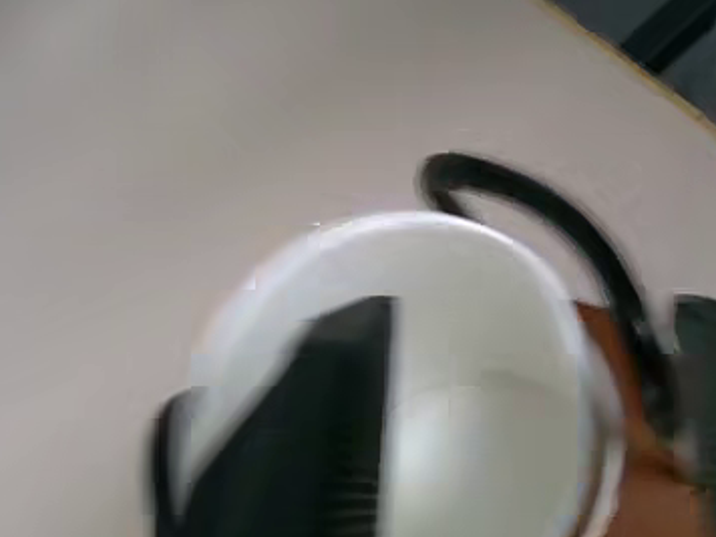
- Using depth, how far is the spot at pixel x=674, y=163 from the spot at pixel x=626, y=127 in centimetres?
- around 2.1 centimeters
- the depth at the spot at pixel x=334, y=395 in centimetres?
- around 7.5 centimeters
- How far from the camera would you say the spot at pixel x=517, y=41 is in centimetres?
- around 28.9 centimeters
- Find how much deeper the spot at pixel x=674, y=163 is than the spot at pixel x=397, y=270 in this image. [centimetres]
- around 9.4 centimeters
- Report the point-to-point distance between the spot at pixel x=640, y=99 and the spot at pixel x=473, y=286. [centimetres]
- around 14.6 centimeters
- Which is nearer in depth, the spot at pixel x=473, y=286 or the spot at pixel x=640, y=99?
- the spot at pixel x=473, y=286
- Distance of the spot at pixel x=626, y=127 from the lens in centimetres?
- around 26.2 centimeters
